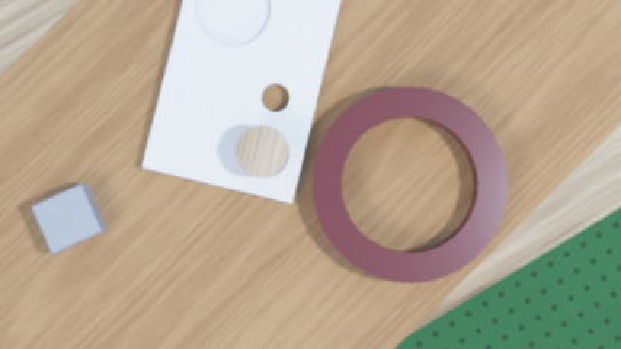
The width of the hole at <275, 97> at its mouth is 17 mm.
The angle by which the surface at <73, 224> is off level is 0°.
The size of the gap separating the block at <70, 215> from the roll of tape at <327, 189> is 119 mm.
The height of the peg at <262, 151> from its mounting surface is 25 mm.
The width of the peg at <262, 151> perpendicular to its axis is 29 mm.
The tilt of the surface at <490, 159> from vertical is 90°.
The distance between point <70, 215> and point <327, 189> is 144 mm.
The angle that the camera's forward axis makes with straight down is 1°.
